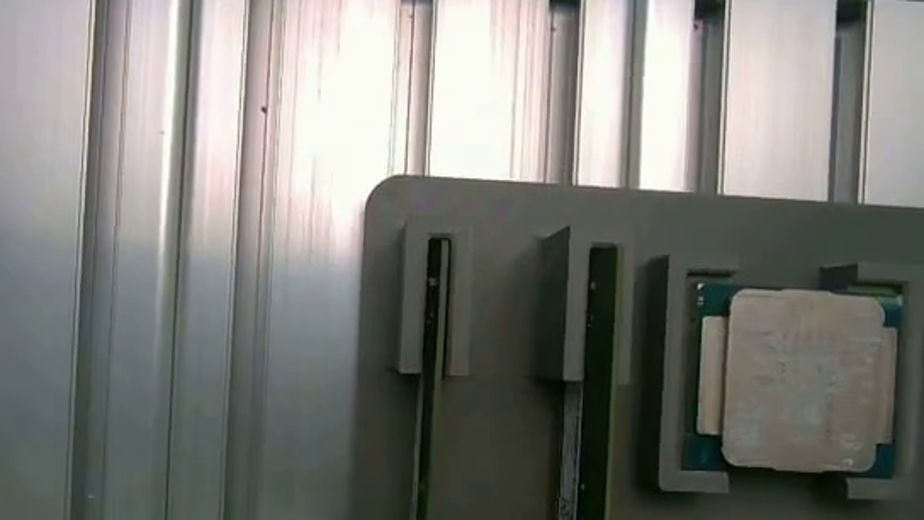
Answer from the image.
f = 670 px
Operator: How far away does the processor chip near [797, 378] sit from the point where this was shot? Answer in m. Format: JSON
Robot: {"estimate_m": 0.159}
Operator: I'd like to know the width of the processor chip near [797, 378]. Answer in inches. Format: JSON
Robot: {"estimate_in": 1.9}
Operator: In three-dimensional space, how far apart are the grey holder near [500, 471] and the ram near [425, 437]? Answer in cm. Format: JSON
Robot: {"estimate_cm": 2.6}
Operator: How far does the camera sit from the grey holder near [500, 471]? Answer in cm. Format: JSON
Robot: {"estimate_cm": 16.9}
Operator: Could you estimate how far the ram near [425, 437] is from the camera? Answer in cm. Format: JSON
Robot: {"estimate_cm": 15.6}
